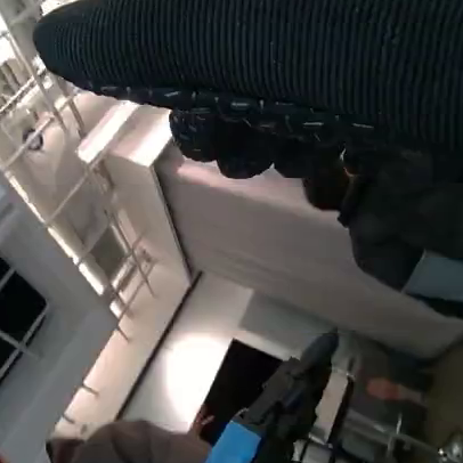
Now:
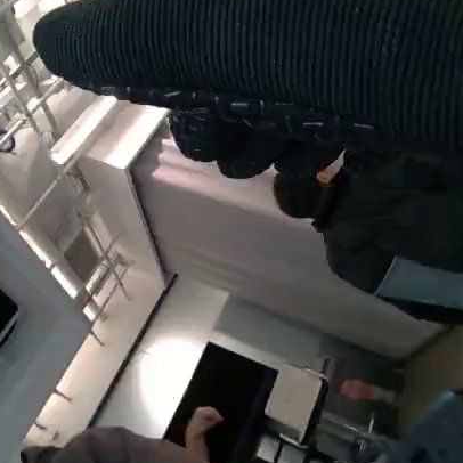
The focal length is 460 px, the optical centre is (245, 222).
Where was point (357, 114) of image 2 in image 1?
on the gripper
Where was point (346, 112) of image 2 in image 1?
on the gripper
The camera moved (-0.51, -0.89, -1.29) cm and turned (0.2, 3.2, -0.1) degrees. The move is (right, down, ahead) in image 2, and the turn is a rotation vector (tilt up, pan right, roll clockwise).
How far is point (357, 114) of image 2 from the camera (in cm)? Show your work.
In image 1: it moves with the camera, so can't triangulate
Depth ≈ 6.9 cm
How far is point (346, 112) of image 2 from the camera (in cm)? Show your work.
In image 1: it moves with the camera, so can't triangulate
Depth ≈ 7.0 cm
